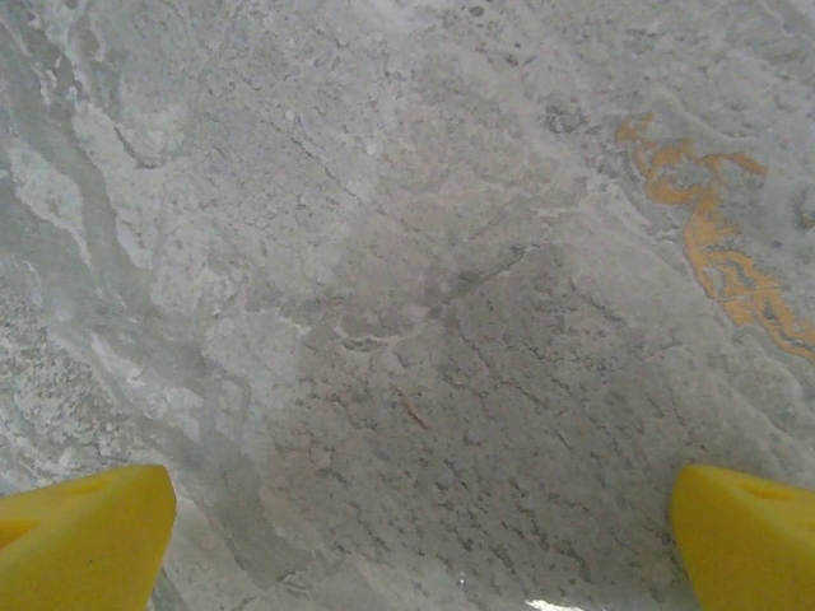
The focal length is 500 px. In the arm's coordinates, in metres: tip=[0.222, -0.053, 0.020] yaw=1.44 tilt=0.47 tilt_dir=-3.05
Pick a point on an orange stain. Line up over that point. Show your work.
Orange stain: pixel (748, 293)
Going straight down, the gripper lands at: (425, 478)
Gap right in the image ≈ 0.062 m
Gap up in the image ≈ 0.037 m
Image right, in the arm's axes = (cos(yaw), sin(yaw)) = (cos(1.44), sin(1.44)) = (0.130, 0.991)
Image up, in the arm's axes = (-sin(yaw), cos(yaw)) = (-0.991, 0.130)
Move = gap right × image right + gap up × image up = 0.062 × (0.130, 0.991) + 0.037 × (-0.991, 0.130) = (-0.029, 0.066) m
Target = tip + move = (0.222, -0.053) + (-0.029, 0.066) = (0.193, 0.013) m
Distance to move = √((-0.029)² + 0.066²) = 0.072 m
Lined up before the move (within 0.02 m)? 0.072 ≥ 0.02, so no
